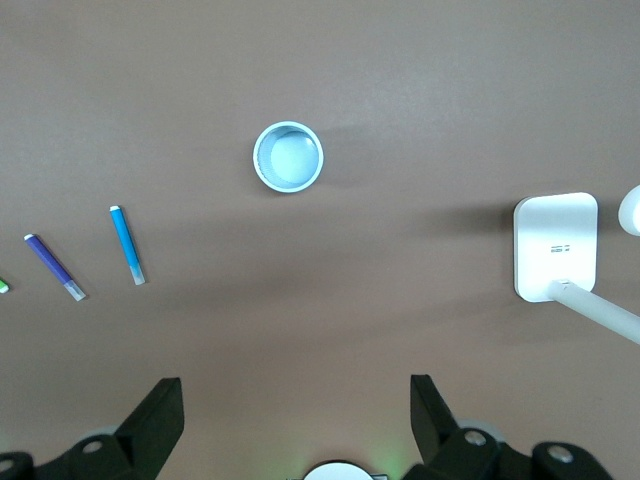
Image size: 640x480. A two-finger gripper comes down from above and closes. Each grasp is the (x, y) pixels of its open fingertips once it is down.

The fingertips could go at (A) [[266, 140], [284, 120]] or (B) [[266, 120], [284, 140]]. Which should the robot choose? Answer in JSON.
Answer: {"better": "B", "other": "finger_hits_object"}

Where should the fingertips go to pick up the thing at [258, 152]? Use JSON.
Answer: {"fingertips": [[285, 115], [288, 136]]}

